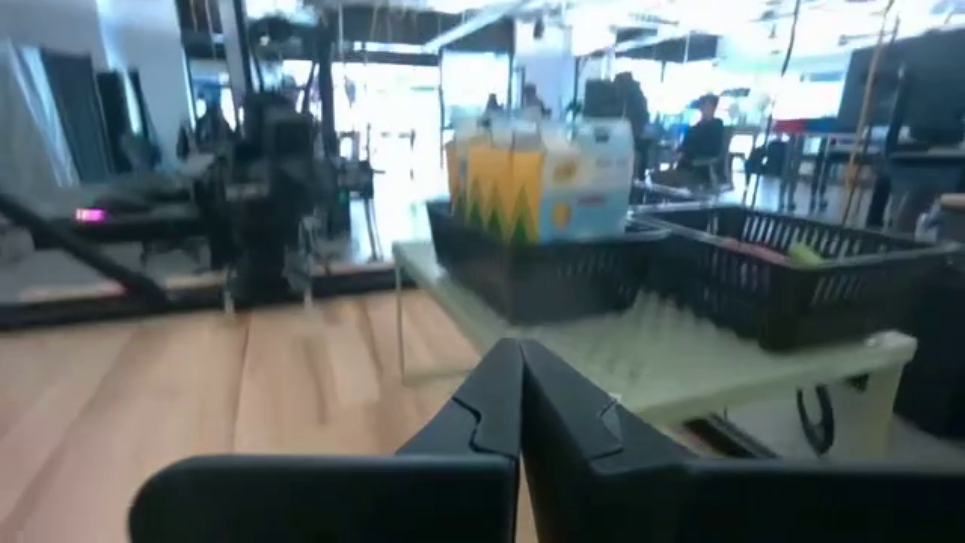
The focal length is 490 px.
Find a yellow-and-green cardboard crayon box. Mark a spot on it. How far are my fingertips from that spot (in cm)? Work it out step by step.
Where the fingertips would meet: at (526, 360), depth ≈ 10.9 cm
Yellow-and-green cardboard crayon box: at (540, 193), depth ≈ 26.4 cm
Ahead = object depth - fingertip depth = 26.4 - 10.9 = 15.5 cm
Right of the fingertips ≈ 2.2 cm
Down from the fingertips ≈ -6.4 cm
Straight-line distance = sqrt(ahead^2 + right^2 + down^2) = sqrt(15.5^2 + 2.2^2 + (-6.4)^2) = 16.9 cm
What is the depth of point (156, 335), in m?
0.614
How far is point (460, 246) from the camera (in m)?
0.322
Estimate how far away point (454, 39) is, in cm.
313.2
